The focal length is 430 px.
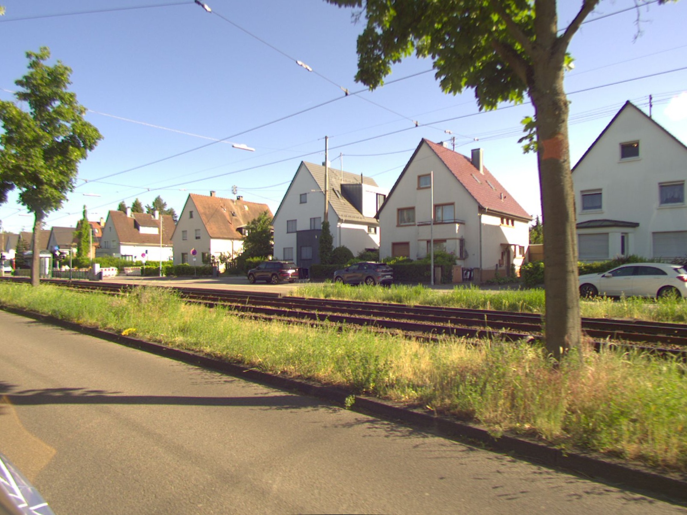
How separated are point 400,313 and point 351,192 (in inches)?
1303

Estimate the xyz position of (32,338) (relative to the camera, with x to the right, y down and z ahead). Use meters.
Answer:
(-6.16, 1.56, 8.50)

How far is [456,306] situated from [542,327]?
4.04m

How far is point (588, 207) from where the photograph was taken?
87.7 ft

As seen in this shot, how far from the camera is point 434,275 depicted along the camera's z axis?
26.8 m

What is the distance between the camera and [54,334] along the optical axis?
8.87 metres

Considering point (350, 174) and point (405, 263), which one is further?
point (350, 174)

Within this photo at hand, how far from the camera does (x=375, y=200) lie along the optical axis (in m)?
45.5

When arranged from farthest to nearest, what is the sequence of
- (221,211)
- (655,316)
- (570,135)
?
(221,211)
(655,316)
(570,135)

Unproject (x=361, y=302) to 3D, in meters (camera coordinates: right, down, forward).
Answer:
(0.62, 1.53, 14.80)

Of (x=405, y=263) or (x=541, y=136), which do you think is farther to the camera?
(x=405, y=263)

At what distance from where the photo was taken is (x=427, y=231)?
107 feet

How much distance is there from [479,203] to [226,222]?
38.8 m

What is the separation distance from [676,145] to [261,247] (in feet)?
129

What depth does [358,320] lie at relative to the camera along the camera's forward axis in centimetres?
1084

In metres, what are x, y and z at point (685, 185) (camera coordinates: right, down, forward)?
(18.77, -3.85, 23.49)

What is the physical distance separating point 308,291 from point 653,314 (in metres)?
12.1

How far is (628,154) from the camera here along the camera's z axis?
1000 inches

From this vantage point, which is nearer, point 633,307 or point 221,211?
point 633,307

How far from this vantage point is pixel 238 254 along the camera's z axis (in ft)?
156

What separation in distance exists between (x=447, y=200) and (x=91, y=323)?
27674 mm

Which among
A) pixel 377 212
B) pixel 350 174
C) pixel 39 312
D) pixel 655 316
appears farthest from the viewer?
pixel 350 174

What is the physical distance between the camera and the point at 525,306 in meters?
12.3
